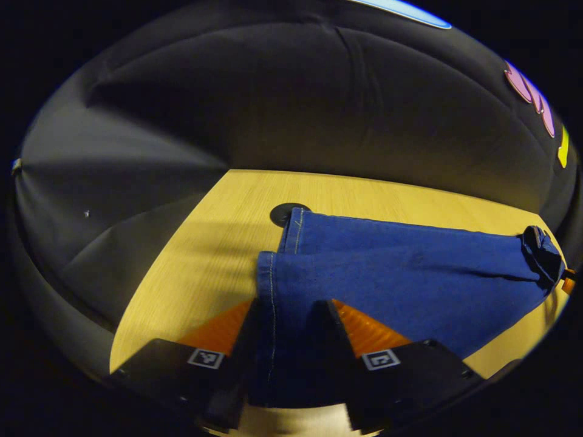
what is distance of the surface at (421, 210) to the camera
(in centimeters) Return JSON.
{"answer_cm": 29.3}
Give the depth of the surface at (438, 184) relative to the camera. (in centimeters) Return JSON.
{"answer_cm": 30.6}
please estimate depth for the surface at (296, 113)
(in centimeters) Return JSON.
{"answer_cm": 24.5}
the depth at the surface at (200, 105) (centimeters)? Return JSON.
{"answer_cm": 23.5}
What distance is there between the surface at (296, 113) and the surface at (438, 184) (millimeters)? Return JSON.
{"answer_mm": 305}
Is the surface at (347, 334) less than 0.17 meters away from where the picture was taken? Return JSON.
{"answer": true}
